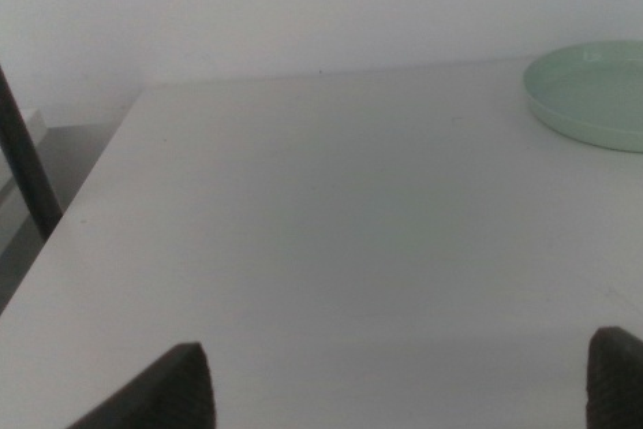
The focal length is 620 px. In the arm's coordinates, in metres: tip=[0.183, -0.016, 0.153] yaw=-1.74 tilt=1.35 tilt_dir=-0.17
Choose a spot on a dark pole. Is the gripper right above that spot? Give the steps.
Dark pole: at (4, 112)
Where the gripper would land: below the image
Error right in the image ≈ -0.230 m
Error up in the image ≈ 0.267 m
Image right, in the arm's axes = (cos(yaw), sin(yaw)) = (cos(-1.74), sin(-1.74)) = (-0.168, -0.986)
Image up, in the arm's axes = (-sin(yaw), cos(yaw)) = (0.986, -0.168)
Move = error right × image right + error up × image up = -0.230 × (-0.168, -0.986) + 0.267 × (0.986, -0.168) = (0.302, 0.182) m
New position = tip + move = (0.183, -0.016) + (0.302, 0.182) = (0.485, 0.166) m
Distance to move = √(0.302² + 0.182²) = 0.353 m
Lined up (within 0.02 m)? 0.353 ≥ 0.02, so no
